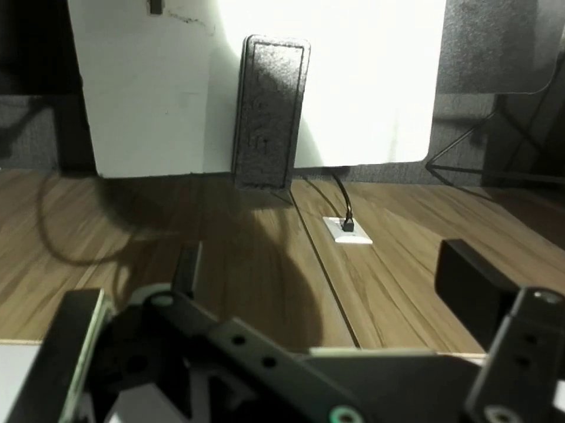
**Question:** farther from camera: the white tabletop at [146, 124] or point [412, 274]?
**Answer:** point [412, 274]

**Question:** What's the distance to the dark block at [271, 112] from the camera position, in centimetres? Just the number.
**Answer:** 36

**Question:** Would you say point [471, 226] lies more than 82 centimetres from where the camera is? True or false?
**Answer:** True

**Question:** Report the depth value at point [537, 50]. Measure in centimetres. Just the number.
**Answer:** 43

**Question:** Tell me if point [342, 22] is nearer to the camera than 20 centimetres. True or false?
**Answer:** False

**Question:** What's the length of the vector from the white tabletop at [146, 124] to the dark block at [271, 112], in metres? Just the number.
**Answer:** 0.11

